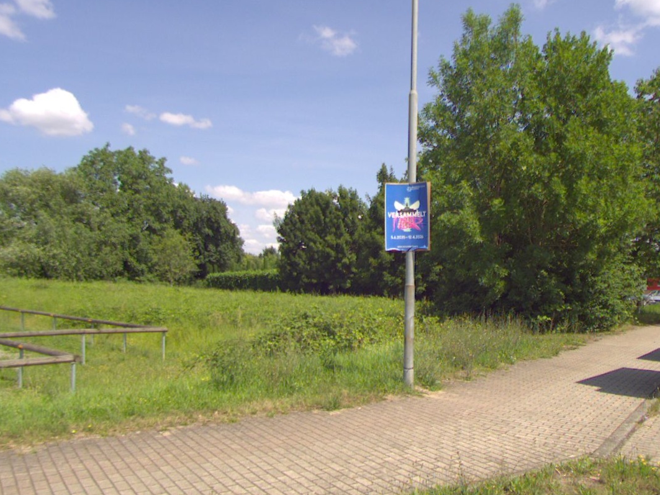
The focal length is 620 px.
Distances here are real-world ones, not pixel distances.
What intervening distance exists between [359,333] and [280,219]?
52598 millimetres

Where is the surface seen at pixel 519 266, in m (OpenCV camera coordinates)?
(5.53, 0.54, 17.78)

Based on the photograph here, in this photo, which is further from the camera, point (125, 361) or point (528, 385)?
point (125, 361)

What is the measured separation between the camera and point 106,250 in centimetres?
7310

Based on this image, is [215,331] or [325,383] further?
[215,331]

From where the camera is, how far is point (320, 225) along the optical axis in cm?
5228

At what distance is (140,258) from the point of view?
3050 inches

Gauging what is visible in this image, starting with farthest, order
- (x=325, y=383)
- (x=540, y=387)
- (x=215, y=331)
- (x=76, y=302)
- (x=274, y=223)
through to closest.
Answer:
(x=274, y=223), (x=76, y=302), (x=215, y=331), (x=540, y=387), (x=325, y=383)

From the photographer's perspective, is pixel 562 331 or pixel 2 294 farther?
pixel 2 294

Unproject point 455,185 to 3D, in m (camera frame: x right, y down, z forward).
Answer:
(3.73, -1.76, 18.35)

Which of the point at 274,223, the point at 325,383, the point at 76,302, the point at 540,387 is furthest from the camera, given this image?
the point at 274,223

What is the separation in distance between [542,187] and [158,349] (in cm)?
1301

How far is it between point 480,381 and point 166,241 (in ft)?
207

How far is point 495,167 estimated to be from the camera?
769 inches

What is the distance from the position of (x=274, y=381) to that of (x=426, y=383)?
2.16m

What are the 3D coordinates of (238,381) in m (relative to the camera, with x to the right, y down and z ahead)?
(-1.14, 1.61, 7.66)

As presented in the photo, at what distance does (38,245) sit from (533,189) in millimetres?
62736

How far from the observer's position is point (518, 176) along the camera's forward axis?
1665 cm

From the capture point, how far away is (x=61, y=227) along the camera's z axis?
74405 mm

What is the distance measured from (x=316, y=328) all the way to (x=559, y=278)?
341 inches

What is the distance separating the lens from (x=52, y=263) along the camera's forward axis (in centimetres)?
6688

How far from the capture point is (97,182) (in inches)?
3040

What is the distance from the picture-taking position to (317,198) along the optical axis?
52933mm
